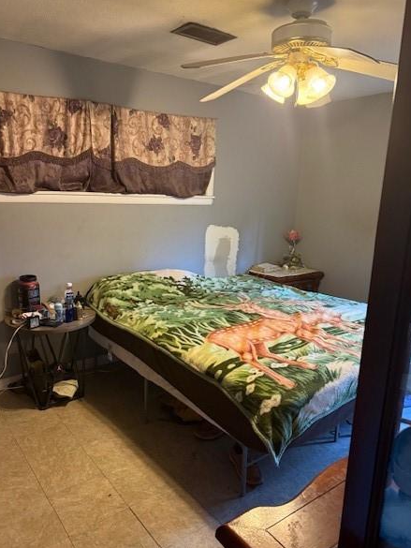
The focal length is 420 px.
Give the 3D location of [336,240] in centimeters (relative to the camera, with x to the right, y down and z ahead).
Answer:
(133, -34, 430)

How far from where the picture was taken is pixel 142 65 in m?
3.15

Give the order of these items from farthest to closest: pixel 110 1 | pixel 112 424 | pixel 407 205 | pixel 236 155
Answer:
1. pixel 236 155
2. pixel 112 424
3. pixel 110 1
4. pixel 407 205

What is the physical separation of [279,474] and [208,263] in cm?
216

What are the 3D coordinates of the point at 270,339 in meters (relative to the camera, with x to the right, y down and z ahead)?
(0.37, 0.38, 2.41)

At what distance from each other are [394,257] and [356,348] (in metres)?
1.92

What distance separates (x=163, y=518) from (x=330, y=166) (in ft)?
11.7

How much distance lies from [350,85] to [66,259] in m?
2.69

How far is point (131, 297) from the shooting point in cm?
300

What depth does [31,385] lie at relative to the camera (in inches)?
111

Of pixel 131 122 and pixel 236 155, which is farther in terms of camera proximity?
pixel 236 155

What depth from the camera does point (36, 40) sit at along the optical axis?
2660mm

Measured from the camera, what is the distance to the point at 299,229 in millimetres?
4627

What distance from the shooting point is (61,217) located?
3073 mm

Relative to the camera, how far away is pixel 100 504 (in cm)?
197

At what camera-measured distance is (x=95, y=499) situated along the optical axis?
6.55 ft

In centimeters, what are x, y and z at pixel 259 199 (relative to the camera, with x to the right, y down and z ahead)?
(55, -75, 428)

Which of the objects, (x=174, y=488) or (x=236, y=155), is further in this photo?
(x=236, y=155)

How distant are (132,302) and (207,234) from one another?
1272 mm

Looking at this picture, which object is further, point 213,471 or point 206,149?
point 206,149

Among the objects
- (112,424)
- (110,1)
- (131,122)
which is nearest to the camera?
(110,1)

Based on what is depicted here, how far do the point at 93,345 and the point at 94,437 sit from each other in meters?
1.04

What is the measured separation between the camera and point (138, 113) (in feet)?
10.8
